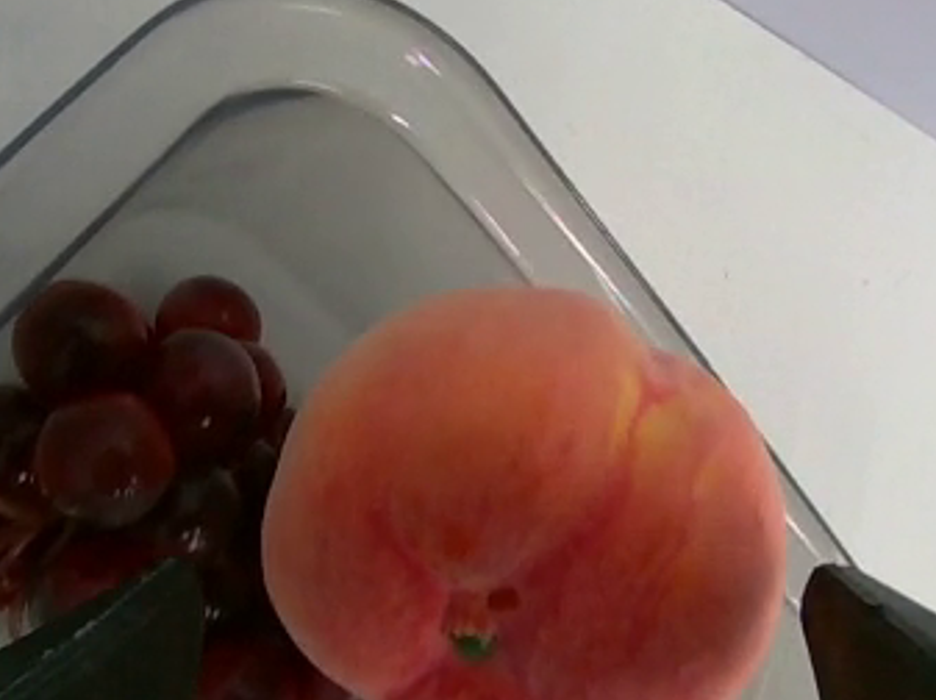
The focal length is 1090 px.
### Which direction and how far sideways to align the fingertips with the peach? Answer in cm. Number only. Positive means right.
0.2

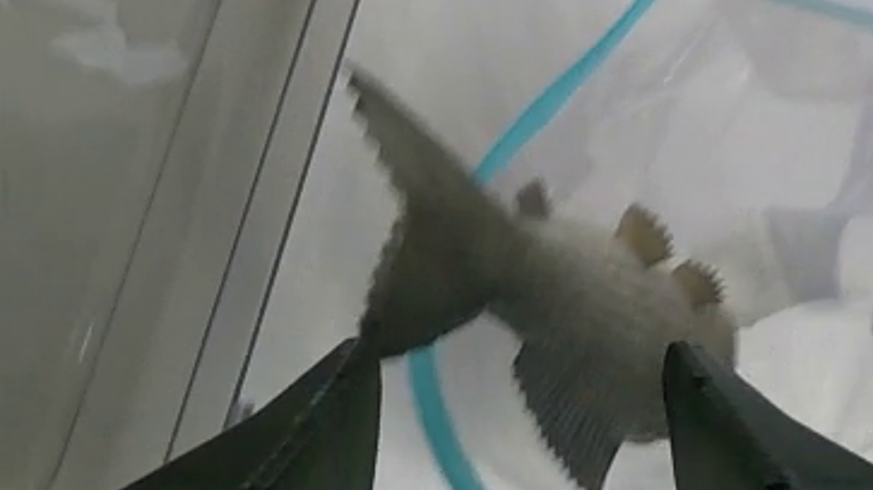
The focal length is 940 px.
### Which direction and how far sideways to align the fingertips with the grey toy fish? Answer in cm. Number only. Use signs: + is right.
-1.2

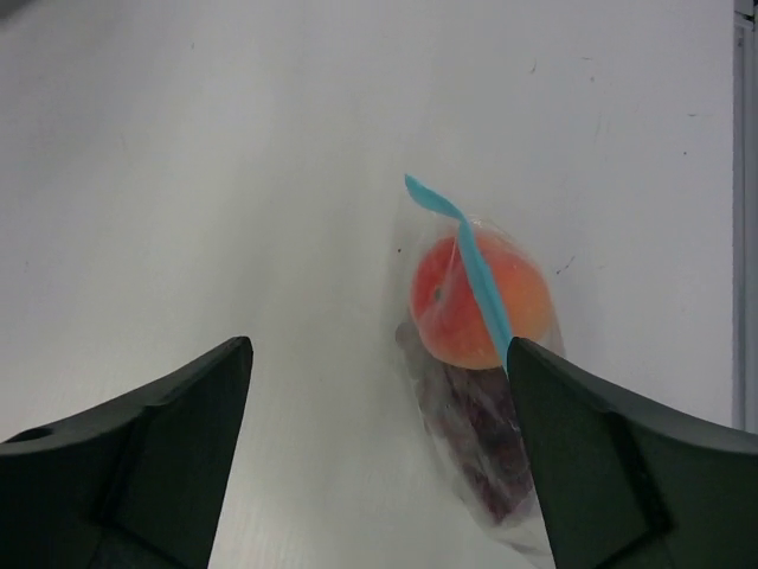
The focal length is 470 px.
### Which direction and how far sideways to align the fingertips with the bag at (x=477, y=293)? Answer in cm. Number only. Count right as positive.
5.2

